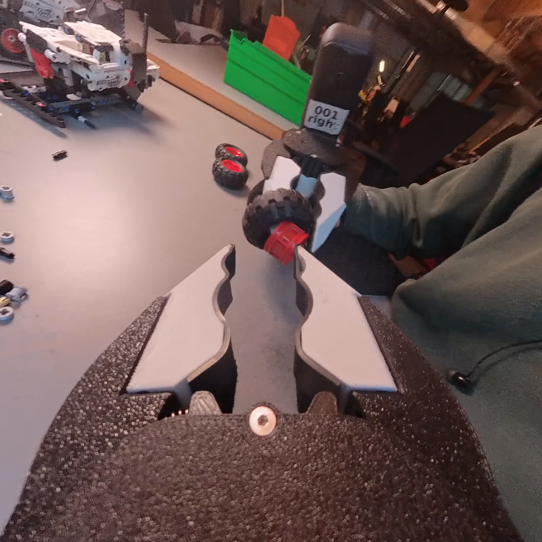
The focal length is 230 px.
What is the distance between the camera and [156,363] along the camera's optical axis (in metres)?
0.068

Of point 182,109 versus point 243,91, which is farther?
point 243,91

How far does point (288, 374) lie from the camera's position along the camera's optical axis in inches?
8.09

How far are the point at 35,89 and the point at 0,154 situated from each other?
13.4 centimetres

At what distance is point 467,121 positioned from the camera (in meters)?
0.938

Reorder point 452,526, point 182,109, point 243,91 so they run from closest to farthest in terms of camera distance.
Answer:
1. point 452,526
2. point 182,109
3. point 243,91

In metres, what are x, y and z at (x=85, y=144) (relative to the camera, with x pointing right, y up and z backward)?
(-0.226, 0.153, -0.284)

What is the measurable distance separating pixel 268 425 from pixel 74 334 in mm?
168

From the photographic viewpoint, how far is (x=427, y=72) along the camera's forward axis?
450.0cm

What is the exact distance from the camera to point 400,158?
1125mm

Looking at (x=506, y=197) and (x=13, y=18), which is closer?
(x=506, y=197)

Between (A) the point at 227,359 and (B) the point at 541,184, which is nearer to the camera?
(A) the point at 227,359

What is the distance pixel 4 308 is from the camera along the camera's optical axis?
146mm

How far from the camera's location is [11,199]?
0.199 metres

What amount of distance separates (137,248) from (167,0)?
36.43 inches

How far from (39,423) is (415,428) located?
0.179 m

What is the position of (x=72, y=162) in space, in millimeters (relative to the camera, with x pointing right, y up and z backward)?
(-218, 118, -256)

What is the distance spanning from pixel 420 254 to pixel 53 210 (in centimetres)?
49.4

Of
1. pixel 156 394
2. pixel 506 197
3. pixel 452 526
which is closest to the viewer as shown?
pixel 452 526

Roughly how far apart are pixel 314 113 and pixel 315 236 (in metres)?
0.144

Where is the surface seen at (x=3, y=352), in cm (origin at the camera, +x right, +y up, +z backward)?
(-15.7, -4.8, -13.6)

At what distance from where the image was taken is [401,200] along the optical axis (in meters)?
0.389

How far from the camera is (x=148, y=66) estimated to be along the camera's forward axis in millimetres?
354
